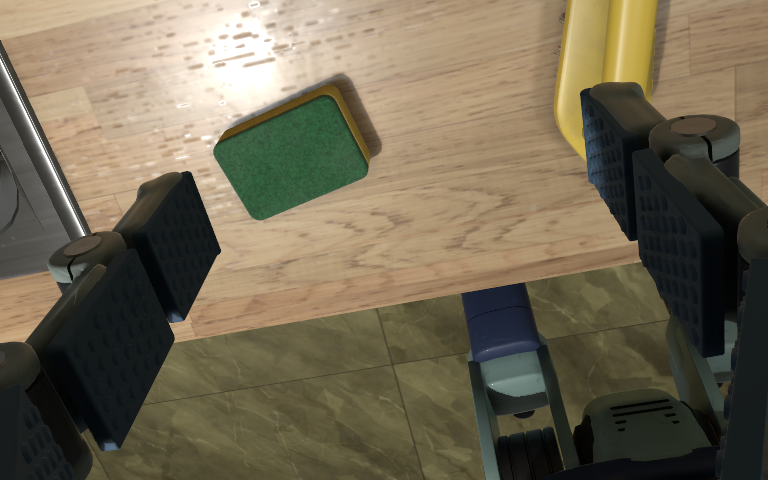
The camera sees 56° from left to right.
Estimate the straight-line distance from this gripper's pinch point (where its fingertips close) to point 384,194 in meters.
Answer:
0.38

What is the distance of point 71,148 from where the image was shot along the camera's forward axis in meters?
0.54

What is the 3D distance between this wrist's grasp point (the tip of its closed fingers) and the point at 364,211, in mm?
384

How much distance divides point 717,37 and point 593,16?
102mm

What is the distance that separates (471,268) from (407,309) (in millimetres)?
1122

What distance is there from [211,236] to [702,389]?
2.394 feet

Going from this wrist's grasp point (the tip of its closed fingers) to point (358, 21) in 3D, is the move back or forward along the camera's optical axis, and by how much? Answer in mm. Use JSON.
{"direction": "forward", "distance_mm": 316}

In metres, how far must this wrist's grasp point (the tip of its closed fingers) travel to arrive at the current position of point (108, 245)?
0.06

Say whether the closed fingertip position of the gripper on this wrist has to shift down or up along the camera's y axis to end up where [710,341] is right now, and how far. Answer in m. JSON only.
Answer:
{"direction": "down", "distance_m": 0.026}

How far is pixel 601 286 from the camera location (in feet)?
5.39

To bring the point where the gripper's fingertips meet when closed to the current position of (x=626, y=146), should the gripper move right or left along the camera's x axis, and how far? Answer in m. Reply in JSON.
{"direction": "right", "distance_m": 0.047}

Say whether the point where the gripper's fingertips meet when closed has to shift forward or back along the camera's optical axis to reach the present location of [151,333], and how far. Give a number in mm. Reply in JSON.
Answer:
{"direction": "back", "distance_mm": 21}

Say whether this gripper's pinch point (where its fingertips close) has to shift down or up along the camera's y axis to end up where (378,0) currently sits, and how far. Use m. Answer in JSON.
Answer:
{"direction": "up", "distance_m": 0.150}

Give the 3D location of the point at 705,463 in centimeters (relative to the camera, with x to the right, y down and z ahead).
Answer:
(29.9, 20.8, 67.0)

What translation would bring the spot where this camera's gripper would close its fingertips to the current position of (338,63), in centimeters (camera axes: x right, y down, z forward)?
(-3.3, -11.3, 33.0)

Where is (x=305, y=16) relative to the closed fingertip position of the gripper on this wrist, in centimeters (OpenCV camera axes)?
(-5.4, -14.1, 31.5)

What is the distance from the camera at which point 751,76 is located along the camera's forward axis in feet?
1.62

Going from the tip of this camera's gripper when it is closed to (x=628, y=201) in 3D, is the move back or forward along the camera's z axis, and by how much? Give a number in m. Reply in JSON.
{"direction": "back", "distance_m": 0.022}

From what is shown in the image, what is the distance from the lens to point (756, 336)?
8.5 centimetres

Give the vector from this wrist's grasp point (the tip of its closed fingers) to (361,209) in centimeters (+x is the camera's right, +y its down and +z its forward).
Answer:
(-1.8, -1.4, 38.3)
